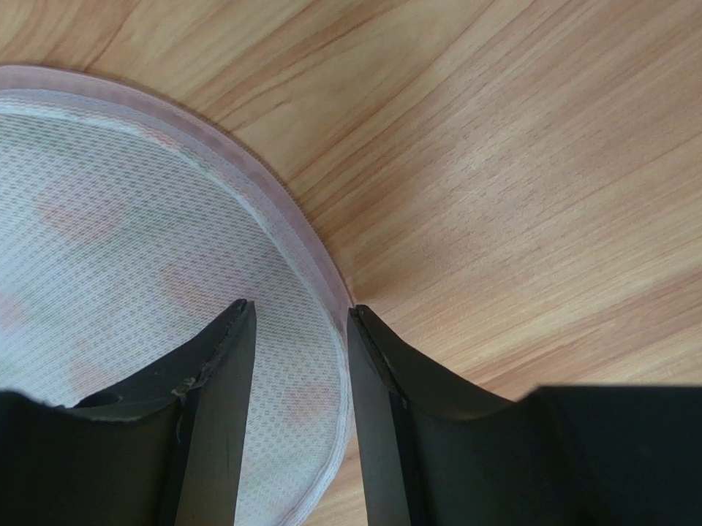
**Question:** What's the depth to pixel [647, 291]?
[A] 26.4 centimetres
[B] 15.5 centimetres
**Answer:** B

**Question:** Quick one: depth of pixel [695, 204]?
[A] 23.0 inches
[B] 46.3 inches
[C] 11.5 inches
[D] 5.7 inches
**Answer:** D

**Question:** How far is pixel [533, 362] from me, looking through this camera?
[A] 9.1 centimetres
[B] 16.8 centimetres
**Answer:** B

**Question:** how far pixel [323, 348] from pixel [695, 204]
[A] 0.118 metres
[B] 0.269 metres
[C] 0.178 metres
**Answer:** A

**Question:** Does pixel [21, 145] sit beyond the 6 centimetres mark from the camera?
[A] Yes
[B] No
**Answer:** A

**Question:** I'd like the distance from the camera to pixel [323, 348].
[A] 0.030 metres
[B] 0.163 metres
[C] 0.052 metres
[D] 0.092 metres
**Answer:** B

